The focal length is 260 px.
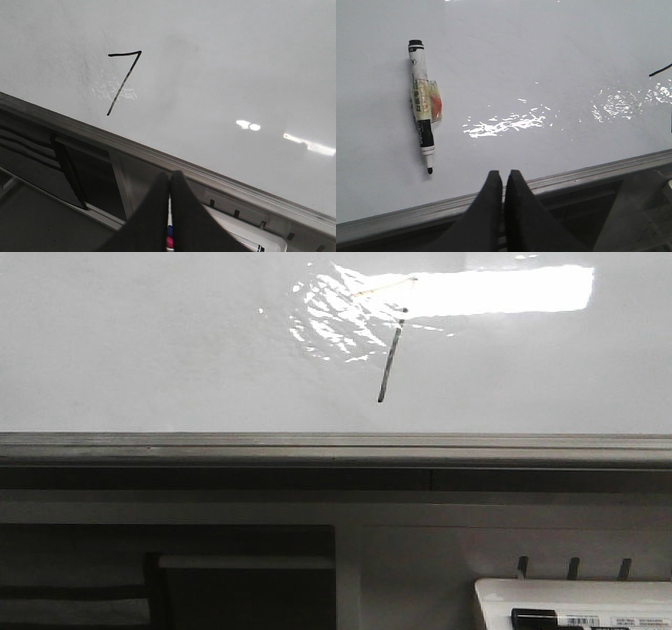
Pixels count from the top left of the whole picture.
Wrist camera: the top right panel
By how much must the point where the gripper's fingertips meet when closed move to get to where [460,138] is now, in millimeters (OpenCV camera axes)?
(-48, -8, 173)

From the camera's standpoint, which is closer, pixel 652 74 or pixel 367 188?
pixel 367 188

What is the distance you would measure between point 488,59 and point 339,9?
0.159 m

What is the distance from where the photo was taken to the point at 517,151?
0.997 feet

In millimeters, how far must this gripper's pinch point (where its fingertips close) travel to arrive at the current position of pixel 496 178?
18

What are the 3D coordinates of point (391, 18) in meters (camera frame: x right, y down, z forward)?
(-0.119, -0.102, 0.275)

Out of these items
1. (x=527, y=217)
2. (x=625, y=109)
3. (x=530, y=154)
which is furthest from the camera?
(x=625, y=109)

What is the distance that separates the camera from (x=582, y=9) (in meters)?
0.322

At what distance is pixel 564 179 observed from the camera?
1.031 feet

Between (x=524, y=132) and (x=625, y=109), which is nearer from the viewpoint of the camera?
(x=524, y=132)

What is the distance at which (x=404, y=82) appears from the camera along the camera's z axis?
27.7 centimetres

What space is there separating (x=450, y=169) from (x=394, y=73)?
0.392ft

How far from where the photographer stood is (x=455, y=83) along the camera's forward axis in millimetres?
288

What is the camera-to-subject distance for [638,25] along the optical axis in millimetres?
337

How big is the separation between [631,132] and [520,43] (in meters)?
0.181

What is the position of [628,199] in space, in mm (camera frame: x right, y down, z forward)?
(230, 156, 484)

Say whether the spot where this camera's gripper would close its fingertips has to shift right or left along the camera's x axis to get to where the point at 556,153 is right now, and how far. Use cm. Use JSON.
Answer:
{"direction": "right", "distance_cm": 6.3}

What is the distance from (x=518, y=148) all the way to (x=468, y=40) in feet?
0.449

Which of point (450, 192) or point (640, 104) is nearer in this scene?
point (450, 192)

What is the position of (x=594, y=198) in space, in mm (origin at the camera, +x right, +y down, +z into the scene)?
(155, 141, 444)

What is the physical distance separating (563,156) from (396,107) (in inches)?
7.85

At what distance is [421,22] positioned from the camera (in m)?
0.282

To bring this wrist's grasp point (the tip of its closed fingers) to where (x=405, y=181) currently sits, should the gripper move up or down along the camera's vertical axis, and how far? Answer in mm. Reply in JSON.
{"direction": "down", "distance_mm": 36}

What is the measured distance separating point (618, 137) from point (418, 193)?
0.249 metres

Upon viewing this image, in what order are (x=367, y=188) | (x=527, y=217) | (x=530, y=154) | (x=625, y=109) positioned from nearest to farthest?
(x=527, y=217), (x=367, y=188), (x=530, y=154), (x=625, y=109)

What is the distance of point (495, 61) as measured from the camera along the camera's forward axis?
29.9cm

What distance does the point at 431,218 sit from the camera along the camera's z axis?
0.280m
